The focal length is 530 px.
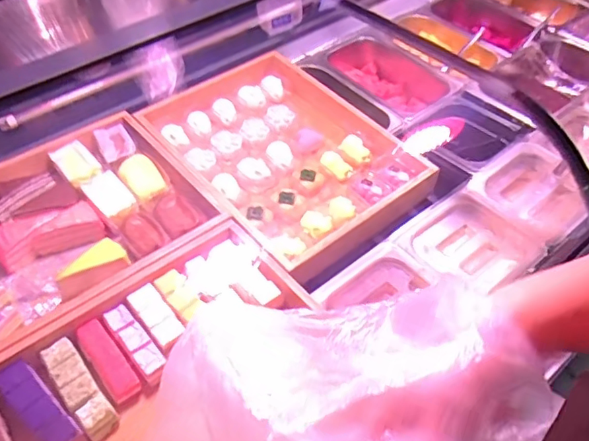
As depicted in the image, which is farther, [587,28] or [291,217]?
[587,28]

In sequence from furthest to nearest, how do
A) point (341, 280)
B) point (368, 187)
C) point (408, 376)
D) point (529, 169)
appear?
point (529, 169), point (368, 187), point (341, 280), point (408, 376)

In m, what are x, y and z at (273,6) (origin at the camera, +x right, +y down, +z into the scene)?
(-0.040, -0.396, 0.975)

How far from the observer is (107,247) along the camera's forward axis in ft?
2.297

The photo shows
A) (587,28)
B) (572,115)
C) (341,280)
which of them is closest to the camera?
(341,280)

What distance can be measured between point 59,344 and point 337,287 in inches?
13.84

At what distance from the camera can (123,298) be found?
2.112 feet

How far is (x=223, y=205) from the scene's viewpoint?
0.729m

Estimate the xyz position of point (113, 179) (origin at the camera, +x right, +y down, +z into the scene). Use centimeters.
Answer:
(-26.0, -5.9, 75.7)

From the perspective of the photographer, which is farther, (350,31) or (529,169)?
(350,31)

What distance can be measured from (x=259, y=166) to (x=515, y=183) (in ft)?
1.453

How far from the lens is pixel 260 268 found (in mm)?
676

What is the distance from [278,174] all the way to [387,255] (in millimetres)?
217

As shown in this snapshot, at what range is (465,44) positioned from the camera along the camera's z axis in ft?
3.867

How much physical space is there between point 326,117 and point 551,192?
15.94 inches

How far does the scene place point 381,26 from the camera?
0.884 meters

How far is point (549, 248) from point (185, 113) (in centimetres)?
61.8

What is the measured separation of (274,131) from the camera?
0.880 meters

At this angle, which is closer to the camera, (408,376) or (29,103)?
(408,376)

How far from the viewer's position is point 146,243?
694mm

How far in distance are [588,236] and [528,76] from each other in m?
0.516

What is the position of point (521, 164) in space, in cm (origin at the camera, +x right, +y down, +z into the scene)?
(40.1, -9.8, 92.9)

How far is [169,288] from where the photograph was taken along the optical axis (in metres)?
0.655
